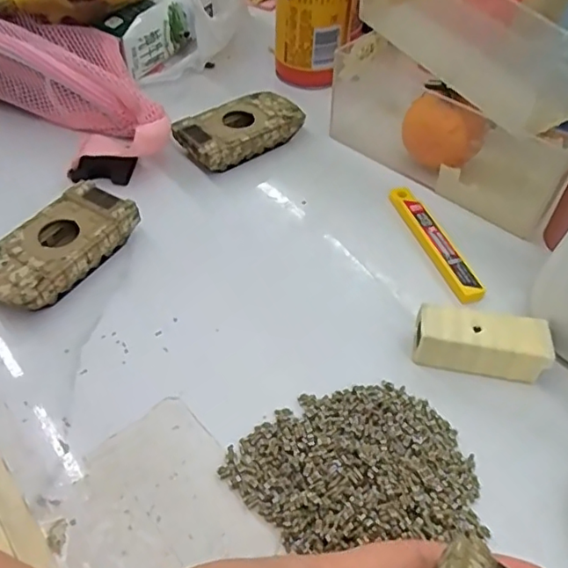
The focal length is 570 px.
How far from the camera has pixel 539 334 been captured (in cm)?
30.1

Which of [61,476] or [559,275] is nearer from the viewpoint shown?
[61,476]

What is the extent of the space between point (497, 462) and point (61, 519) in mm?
207

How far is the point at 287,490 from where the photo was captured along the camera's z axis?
0.26 m

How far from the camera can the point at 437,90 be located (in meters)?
0.39

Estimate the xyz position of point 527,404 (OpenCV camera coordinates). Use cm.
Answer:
(12.7, 6.3, 30.4)

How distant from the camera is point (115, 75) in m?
0.43

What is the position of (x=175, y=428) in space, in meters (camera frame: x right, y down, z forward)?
(-0.055, 0.073, 0.286)

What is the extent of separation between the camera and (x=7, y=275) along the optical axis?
323 millimetres

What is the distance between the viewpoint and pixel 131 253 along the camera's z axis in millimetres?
367

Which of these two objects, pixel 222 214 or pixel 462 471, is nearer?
pixel 462 471

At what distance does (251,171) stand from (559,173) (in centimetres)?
20.8

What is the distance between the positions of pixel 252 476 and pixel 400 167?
29.1cm

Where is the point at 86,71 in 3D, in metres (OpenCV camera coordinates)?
(-0.145, -0.156, 0.412)

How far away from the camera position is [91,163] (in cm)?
40.1

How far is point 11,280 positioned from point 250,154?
0.19m

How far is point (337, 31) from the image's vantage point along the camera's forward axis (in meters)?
0.47

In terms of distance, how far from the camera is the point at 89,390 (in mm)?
300

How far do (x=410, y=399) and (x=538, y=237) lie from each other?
156 millimetres

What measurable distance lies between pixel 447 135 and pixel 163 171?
0.21 meters

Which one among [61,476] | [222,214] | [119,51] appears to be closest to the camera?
[61,476]

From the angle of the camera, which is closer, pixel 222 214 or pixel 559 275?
pixel 559 275

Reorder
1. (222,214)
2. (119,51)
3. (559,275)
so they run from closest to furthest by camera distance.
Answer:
(559,275) → (222,214) → (119,51)
